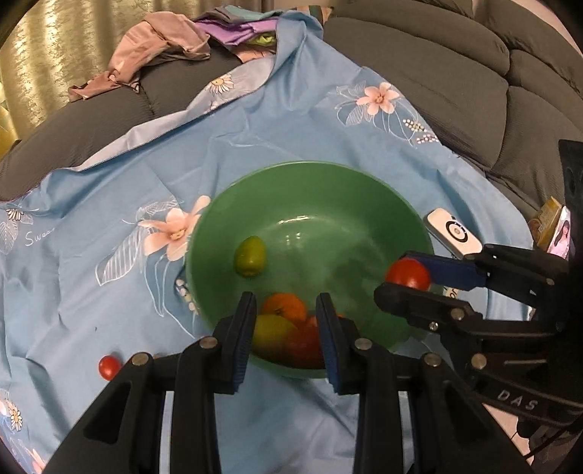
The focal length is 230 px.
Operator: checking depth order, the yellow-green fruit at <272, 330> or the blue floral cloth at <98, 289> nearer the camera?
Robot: The yellow-green fruit.
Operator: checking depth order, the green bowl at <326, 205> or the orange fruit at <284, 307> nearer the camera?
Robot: The orange fruit.
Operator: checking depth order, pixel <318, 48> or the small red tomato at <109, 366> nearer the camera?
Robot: The small red tomato at <109, 366>.
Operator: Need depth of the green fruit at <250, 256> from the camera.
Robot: 22.7 centimeters.
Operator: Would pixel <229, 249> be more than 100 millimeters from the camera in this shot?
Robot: Yes.
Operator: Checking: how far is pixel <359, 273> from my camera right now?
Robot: 23.9 centimeters.
